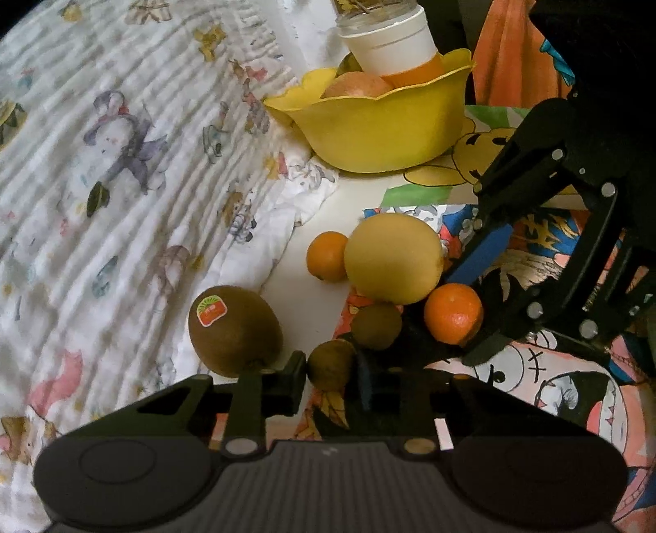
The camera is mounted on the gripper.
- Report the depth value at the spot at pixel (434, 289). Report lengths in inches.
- 6.5 inches
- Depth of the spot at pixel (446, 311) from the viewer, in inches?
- 5.9 inches
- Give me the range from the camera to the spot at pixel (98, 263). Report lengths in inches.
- 4.9 inches
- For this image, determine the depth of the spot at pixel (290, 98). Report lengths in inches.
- 11.8 inches
